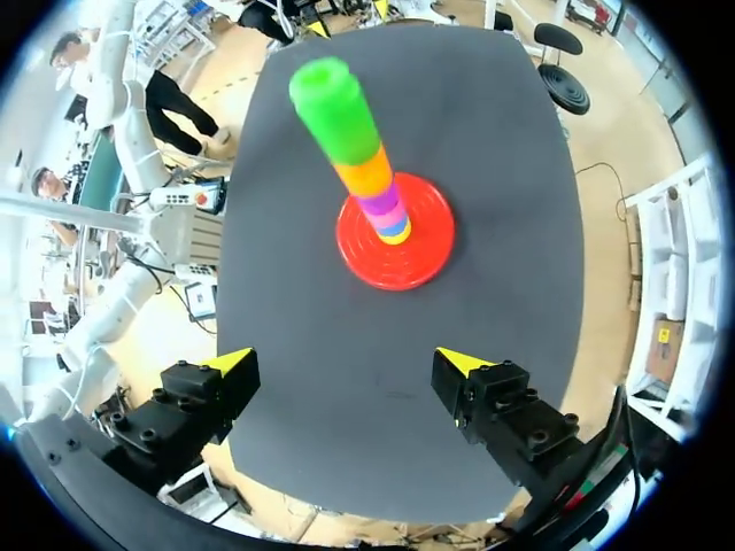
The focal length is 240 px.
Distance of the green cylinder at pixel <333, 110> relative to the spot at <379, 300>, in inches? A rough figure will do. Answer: About 12 in.
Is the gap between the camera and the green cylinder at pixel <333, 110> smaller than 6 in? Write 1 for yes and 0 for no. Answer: 1
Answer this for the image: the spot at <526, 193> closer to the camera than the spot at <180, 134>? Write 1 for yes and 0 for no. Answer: 1
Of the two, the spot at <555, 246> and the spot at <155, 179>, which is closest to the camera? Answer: The spot at <555, 246>.
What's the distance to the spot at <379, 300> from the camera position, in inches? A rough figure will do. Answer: About 14 in.
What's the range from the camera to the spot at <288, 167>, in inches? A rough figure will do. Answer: About 16 in.
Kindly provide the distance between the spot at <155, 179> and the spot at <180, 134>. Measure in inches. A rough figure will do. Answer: About 47 in.
